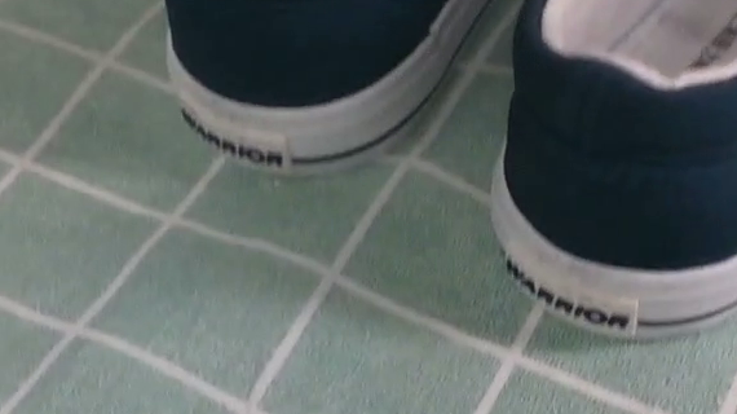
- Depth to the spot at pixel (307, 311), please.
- 27.9 centimeters.
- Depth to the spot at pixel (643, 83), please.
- 21.5 centimeters.
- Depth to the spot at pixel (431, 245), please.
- 28.9 centimeters.
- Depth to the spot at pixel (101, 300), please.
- 28.6 centimeters.
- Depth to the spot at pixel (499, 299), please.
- 27.8 centimeters.
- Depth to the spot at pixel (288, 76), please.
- 27.8 centimeters.
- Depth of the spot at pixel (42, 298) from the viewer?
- 28.8 centimeters.
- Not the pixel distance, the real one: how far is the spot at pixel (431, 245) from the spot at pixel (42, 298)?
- 9.7 centimeters.
